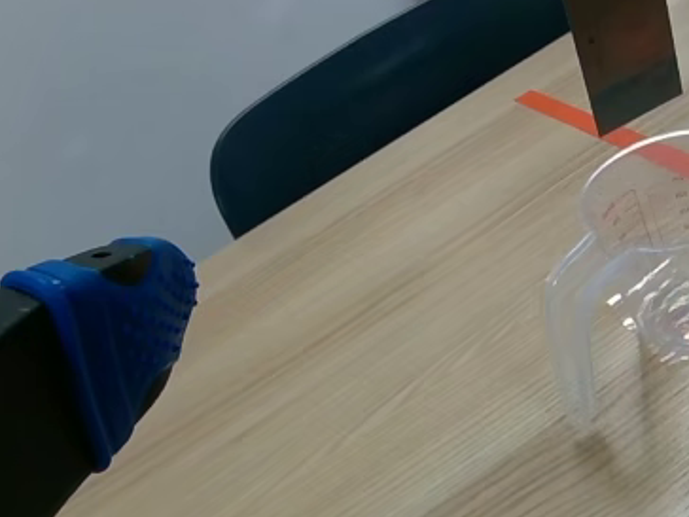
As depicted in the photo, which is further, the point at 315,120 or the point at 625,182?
the point at 315,120

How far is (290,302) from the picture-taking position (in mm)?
577

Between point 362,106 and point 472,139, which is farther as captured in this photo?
point 362,106

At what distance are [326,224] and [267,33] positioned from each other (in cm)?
87.5

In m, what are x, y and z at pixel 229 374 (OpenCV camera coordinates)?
(-0.080, 0.081, 0.541)

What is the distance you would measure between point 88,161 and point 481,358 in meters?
0.72

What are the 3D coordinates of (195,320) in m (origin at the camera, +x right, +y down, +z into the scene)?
(-0.119, 0.050, 0.622)

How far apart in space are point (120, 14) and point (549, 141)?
2.544 ft

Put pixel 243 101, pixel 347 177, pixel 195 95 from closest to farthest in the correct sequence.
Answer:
pixel 347 177 → pixel 195 95 → pixel 243 101

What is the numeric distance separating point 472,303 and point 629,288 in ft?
0.49

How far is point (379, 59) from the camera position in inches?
29.53

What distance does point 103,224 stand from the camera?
3.234ft

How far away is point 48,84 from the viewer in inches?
38.44

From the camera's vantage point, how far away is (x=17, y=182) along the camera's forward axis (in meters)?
0.90

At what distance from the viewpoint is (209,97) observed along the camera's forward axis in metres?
1.24

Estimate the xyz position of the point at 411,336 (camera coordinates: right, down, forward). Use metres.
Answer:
(0.044, 0.050, 0.476)

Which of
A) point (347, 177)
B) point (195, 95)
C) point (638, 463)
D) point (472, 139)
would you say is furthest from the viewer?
point (195, 95)

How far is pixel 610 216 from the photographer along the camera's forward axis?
0.37 metres

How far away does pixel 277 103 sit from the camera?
73.8 cm

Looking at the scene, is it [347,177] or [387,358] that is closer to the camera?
[387,358]

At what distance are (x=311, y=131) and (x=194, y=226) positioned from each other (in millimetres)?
436

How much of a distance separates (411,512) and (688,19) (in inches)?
20.04

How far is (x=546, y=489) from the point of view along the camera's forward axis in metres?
0.34
